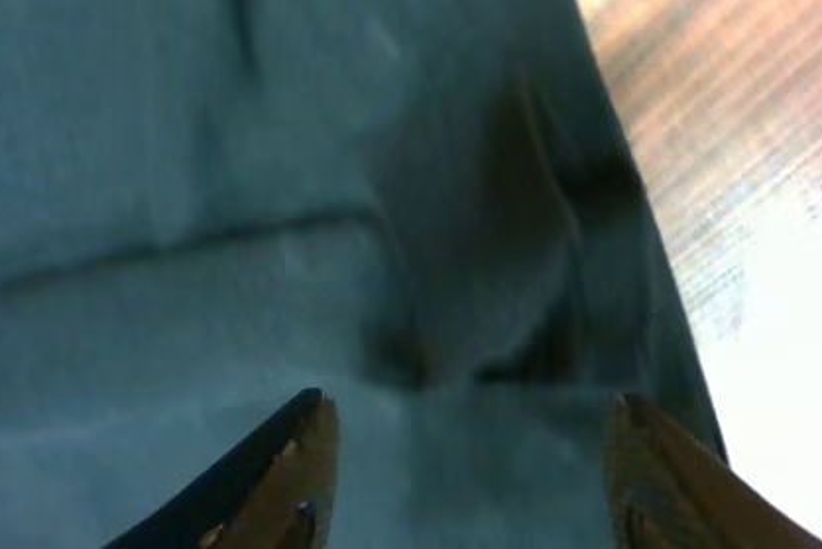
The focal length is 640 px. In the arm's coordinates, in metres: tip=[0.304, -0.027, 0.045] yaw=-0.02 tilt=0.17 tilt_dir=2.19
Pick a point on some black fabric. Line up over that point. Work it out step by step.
Black fabric: at (240, 168)
Going straight down, the gripper lands at: (492, 282)
Error right in the image ≈ -0.058 m
Error up in the image ≈ 0.024 m
Image right, in the arm's axes = (cos(yaw), sin(yaw)) = (cos(-0.02), sin(-0.02)) = (1.000, -0.020)
Image up, in the arm's axes = (-sin(yaw), cos(yaw)) = (0.020, 1.000)
Move = error right × image right + error up × image up = -0.058 × (1.000, -0.020) + 0.024 × (0.020, 1.000) = (-0.058, 0.025) m
Target = tip + move = (0.304, -0.027) + (-0.058, 0.025) = (0.246, -0.002) m
Distance to move = √((-0.058)² + 0.025²) = 0.063 m
Lined up to begin with (within 0.02 m)? 0.063 ≥ 0.02, so no
